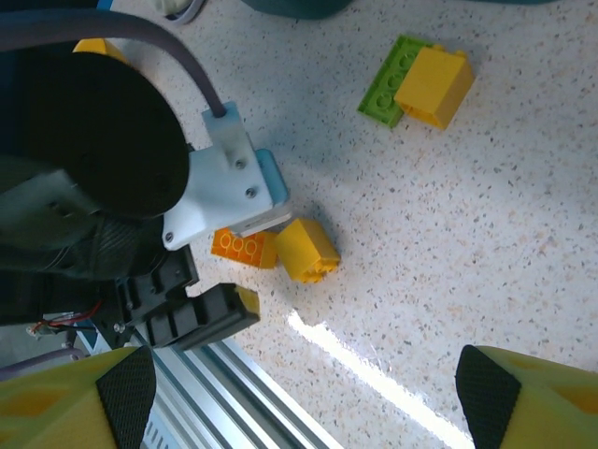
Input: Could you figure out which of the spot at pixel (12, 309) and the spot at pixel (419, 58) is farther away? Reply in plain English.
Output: The spot at pixel (12, 309) is more distant.
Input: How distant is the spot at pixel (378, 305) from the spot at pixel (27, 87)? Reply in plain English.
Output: roughly 23.7cm
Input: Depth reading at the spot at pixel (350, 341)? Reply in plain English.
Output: The depth is 27.9cm.
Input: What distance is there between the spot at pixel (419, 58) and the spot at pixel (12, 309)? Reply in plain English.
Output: Straight line: 43.9cm.
